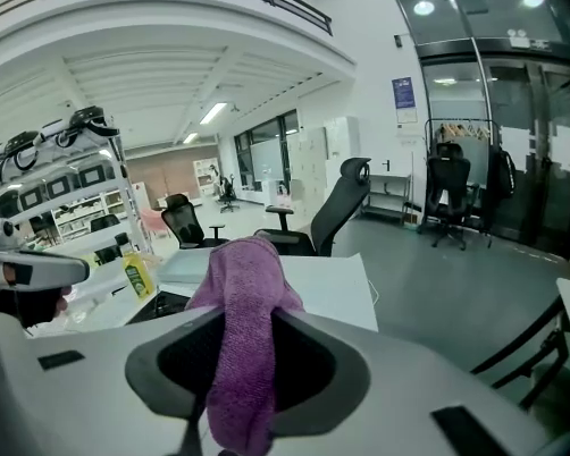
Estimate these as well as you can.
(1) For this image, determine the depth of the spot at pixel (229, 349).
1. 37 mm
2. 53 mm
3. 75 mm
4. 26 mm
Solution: 3
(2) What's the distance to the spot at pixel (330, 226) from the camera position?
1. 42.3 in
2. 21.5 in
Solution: 1
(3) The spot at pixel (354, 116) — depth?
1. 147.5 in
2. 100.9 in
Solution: 2
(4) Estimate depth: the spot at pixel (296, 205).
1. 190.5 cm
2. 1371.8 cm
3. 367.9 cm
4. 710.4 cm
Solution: 3
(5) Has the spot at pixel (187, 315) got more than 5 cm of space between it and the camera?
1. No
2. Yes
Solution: 2
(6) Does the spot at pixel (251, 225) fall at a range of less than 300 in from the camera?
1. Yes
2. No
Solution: 1
